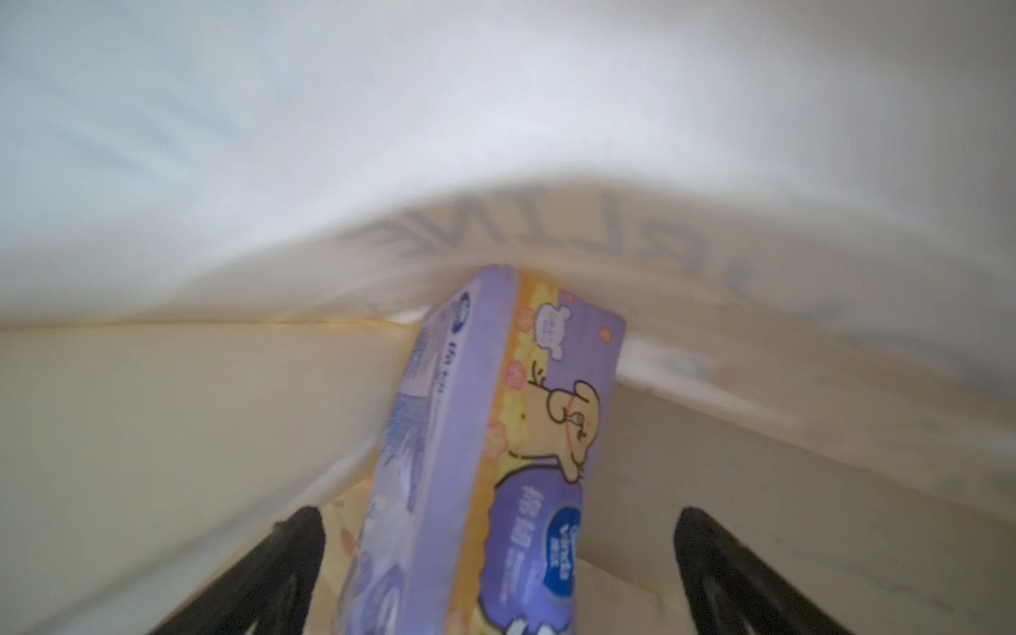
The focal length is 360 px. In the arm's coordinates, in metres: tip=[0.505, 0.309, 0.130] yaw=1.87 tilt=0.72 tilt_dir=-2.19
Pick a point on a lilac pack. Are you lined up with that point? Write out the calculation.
Lilac pack: at (495, 440)
Where the gripper would land if it went straight down: (497, 523)
Offset right in the picture ≈ -0.002 m
Offset up in the picture ≈ 0.021 m
Picture right, in the arm's axes = (cos(yaw), sin(yaw)) = (cos(1.87), sin(1.87)) = (-0.295, 0.956)
Picture up, in the arm's axes = (-sin(yaw), cos(yaw)) = (-0.956, -0.295)
Move = offset right × picture right + offset up × picture up = -0.002 × (-0.295, 0.956) + 0.021 × (-0.956, -0.295) = (-0.019, -0.008) m
Target = tip + move = (0.505, 0.309) + (-0.019, -0.008) = (0.486, 0.301) m
Length of the move = √((-0.019)² + (-0.008)²) = 0.021 m
Lined up (within 0.02 m)? 0.021 ≥ 0.02, so no
